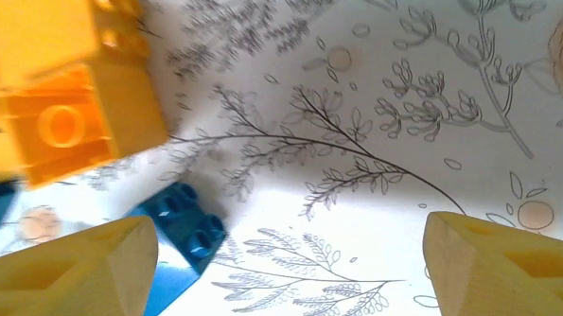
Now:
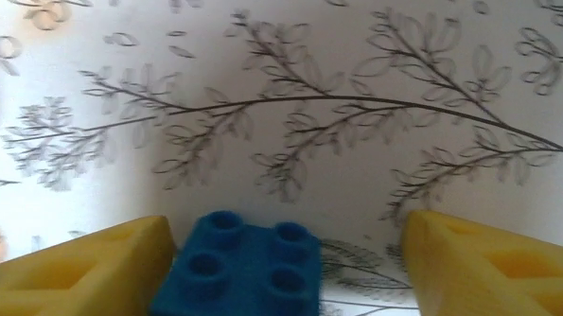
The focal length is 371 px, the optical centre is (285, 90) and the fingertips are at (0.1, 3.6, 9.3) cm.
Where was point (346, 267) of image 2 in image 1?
[277, 248]
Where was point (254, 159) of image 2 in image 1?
[221, 173]
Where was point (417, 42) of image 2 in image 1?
[318, 104]
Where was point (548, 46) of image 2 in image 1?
[392, 109]
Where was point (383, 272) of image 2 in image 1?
[301, 253]
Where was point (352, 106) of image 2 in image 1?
[281, 141]
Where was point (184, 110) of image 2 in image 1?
[182, 140]
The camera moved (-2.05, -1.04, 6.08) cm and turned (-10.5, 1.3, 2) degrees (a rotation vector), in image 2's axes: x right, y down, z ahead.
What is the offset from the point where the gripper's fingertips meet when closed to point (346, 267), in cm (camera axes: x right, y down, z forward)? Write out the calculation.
In image 1: (277, 248)
Lens distortion: small
Corrected for the turn = (277, 248) rotated by (10.5, -1.3, -2) degrees = (273, 173)
Disparity in y = 173 − 267 = -94 px
Pixels from centre = 173 − 90 = 83 px
Depth = (focal length × move down − pixels from centre × move ahead) ÷ disparity = (371 × (-1.04) − 83 × 6.08) ÷ (-94) = (-385.84 − 504.64) ÷ (-94) = -890.48 ÷ (-94) = 9.5 cm
Right of the camera = (x − centre x) × depth ÷ focal length = (346 − 285) × 9.5 ÷ 371 = 1.6 cm
Down from the camera = (y − centre y) × depth ÷ focal length = (267 − 90) × 9.5 ÷ 371 = 4.5 cm
From the fingertips = (right, down, depth) − fingertips = (1.6, 4.5, 9.5) − (0.1, 3.6, 9.3) = (1.5, 0.9, 0.2) cm
If I closed now, would that point be between the fingertips? yes
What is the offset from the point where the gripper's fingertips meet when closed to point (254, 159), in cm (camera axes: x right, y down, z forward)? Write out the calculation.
In image 1: (221, 173)
Lens distortion: small
Corrected for the turn = (221, 173) rotated by (10.5, -1.3, -2) degrees = (216, 106)
Disparity in y = 106 − 159 = -53 px
Pixels from centre = 106 − 90 = 16 px
Depth = (focal length × move down − pixels from centre × move ahead) ÷ disparity = (371 × (-1.04) − 16 × 6.08) ÷ (-53) = (-385.84 − 97.28) ÷ (-53) = -483.12 ÷ (-53) = 9.1 cm
Right of the camera = (x − centre x) × depth ÷ focal length = (254 − 285) × 9.1 ÷ 371 = -0.8 cm
Down from the camera = (y − centre y) × depth ÷ focal length = (159 − 90) × 9.1 ÷ 371 = 1.7 cm
From the fingertips = (right, down, depth) − fingertips = (-0.8, 1.7, 9.1) − (0.1, 3.6, 9.3) = (-0.9, -1.9, -0.2) cm
If I closed now, would that point be between the fingertips? maybe
